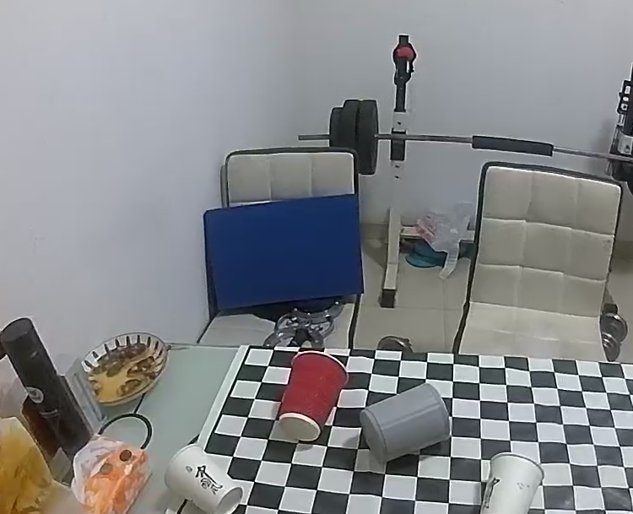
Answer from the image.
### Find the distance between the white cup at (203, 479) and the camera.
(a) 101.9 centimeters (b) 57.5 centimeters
b

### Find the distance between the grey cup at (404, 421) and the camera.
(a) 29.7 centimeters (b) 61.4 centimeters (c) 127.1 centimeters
b

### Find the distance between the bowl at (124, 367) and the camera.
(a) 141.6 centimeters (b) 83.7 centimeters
b

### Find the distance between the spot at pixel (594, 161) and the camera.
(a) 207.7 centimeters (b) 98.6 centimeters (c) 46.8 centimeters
a

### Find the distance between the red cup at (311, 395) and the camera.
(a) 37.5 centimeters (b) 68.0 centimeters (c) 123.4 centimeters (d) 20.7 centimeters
b

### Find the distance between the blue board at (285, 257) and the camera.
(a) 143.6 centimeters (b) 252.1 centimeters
a

